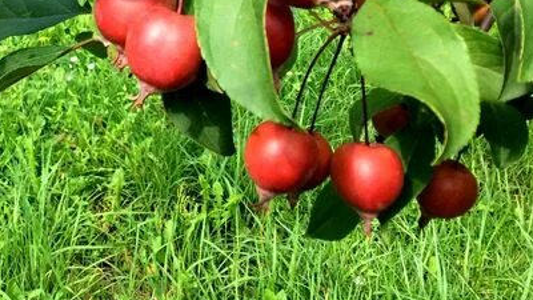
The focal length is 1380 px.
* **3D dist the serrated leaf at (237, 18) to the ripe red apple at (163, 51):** 36 mm.
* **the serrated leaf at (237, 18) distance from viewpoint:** 465 mm.
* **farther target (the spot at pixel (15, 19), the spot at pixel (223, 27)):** The spot at pixel (15, 19).
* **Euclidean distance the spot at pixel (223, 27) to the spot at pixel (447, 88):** 76 mm.
